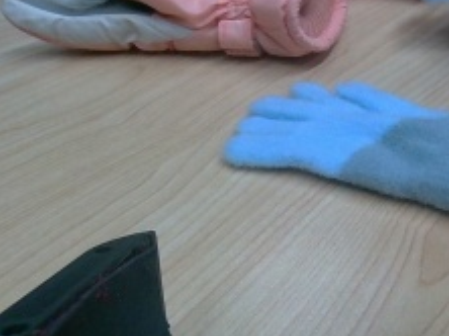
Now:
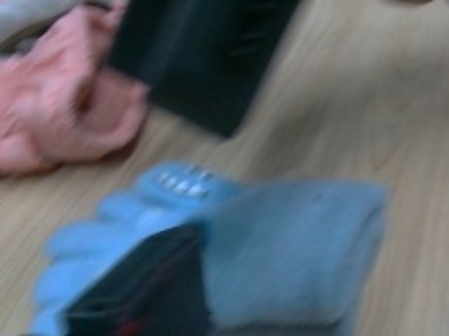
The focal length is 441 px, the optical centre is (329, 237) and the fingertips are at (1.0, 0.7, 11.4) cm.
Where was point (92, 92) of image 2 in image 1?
[308, 2]
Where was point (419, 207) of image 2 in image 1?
out of view
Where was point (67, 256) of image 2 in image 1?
[258, 113]
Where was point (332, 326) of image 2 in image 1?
out of view
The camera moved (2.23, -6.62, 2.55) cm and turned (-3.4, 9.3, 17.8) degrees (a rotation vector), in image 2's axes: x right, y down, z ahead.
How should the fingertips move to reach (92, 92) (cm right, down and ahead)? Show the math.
In image 1: (308, 2)
Lens distortion: small
Corrected for the turn = (308, 2) rotated by (3.4, -9.3, -17.8) degrees = (153, -11)
Parallax in y = -11 - 92 = -103 px
Pixels from centre = -11 - 237 = -248 px
Depth = (focal length × move down - pixels from centre × move ahead) / parallax = (441 × (-6.62) - (-248) × 2.55) / (-103) = (-2919.42 - (-632.4)) / (-103) = -2287.02 / (-103) = 22.2 cm
Right of the camera ≈ -12.1 cm
Down from the camera ≈ -7.4 cm
From the fingertips = (right, down, depth) - fingertips = (-12.1, -7.4, 22.2) - (1.0, 0.7, 11.4) = (-13.1, -8.1, 10.8) cm
Between the fingers? no
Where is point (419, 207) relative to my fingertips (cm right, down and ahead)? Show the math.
In image 1: out of view, so can't triangulate
Depth ≈ 19.0 cm
Right of the camera = (x - centre x) × depth / focal length = (419 - 329) × 19.0 / 441 = 3.9 cm
Down from the camera = (y - centre y) × depth / focal length = (207 - 237) × 19.0 / 441 = -1.3 cm
From the fingertips = (right, down, depth) - fingertips = (3.9, -1.3, 19.0) - (1.0, 0.7, 11.4) = (2.9, -2.0, 7.6) cm
Between the fingers? no
